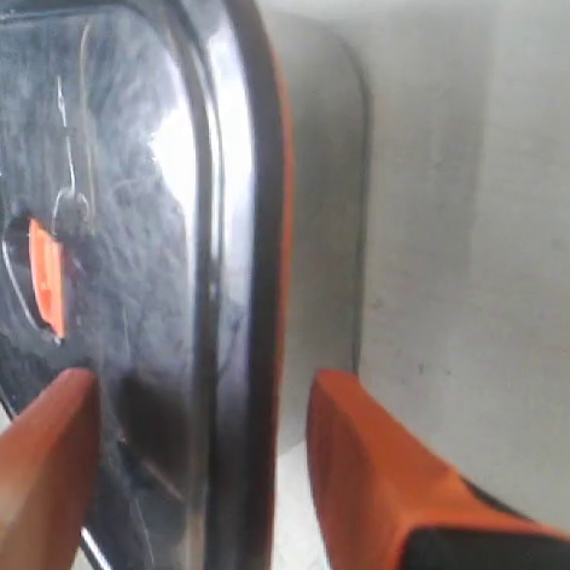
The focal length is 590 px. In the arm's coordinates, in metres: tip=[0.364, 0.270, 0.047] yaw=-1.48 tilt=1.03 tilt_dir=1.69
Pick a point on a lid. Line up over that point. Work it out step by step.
Lid: at (128, 172)
Going straight down, the gripper lands at: (434, 334)
Gap right in the picture ≈ -0.019 m
Gap up in the picture ≈ 0.047 m
Picture right, in the arm's axes = (cos(yaw), sin(yaw)) = (cos(-1.48), sin(-1.48)) = (0.091, -0.996)
Picture up, in the arm's axes = (-sin(yaw), cos(yaw)) = (0.996, 0.091)
Move = gap right × picture right + gap up × picture up = -0.019 × (0.091, -0.996) + 0.047 × (0.996, 0.091) = (0.045, 0.023) m
Target = tip + move = (0.364, 0.270) + (0.045, 0.023) = (0.409, 0.293) m
Length of the move = √(0.045² + 0.023²) = 0.051 m
Lined up before the move (within 0.02 m)? 0.051 ≥ 0.02, so no
